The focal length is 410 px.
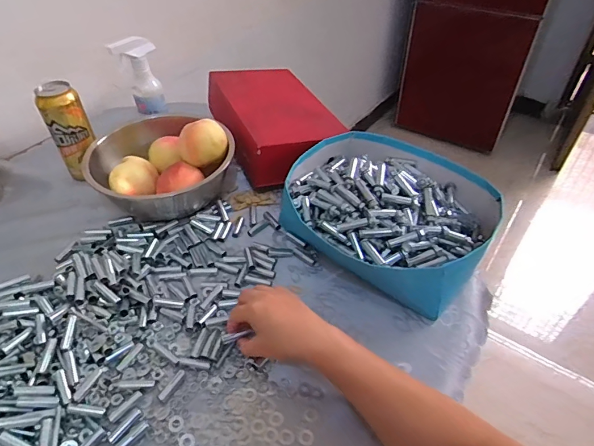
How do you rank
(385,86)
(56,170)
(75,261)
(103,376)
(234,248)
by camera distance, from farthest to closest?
(385,86) > (56,170) > (234,248) > (75,261) > (103,376)

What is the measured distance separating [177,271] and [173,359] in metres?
0.14

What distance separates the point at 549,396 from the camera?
1184 mm

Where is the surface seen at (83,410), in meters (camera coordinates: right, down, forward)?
(-0.234, 0.206, 0.447)

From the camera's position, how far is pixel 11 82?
798 millimetres

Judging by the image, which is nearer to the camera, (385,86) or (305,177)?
(305,177)

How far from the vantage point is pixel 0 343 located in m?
0.49

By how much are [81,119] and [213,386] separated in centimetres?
50.1

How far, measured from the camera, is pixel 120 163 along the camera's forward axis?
654mm

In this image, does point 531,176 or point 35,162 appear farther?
point 531,176

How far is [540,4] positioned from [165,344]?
73.89 inches

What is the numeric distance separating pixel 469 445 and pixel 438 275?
17.9 cm

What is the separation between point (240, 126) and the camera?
2.318 ft

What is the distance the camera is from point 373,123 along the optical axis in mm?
2229

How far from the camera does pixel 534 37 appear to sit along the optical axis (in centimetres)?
170.0

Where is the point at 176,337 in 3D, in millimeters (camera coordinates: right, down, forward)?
(-155, 146, 522)

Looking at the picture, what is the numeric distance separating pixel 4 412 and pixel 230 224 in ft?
1.20

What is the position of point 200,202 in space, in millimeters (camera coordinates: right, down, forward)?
(-158, -33, 667)

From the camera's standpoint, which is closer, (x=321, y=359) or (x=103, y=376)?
(x=321, y=359)

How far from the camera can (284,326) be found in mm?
445

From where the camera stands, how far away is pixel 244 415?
0.45 metres

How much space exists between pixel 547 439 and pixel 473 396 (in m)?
0.21

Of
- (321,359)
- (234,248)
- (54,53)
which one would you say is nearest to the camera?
(321,359)
